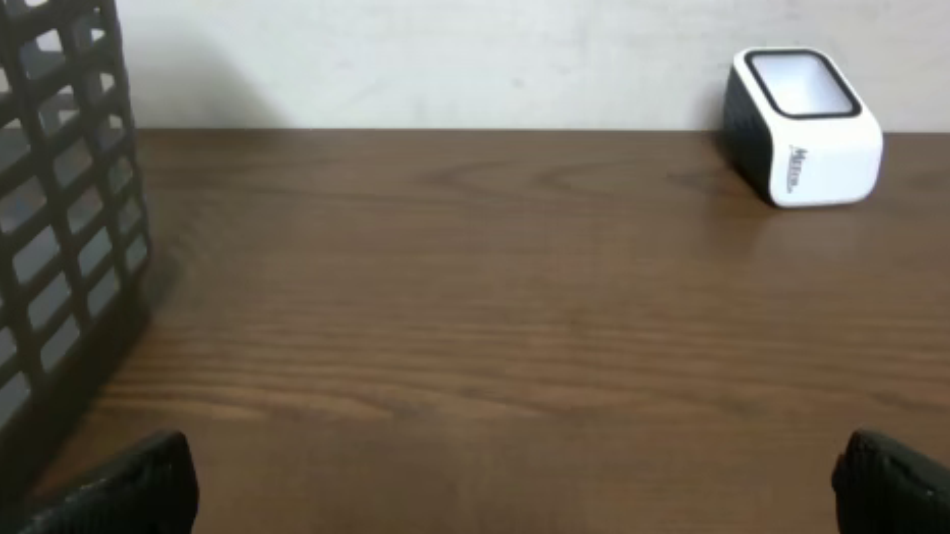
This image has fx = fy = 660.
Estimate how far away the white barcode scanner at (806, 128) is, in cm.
50.0
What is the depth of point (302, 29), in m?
0.57
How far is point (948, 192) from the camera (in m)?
0.53
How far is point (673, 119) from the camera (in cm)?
61.7
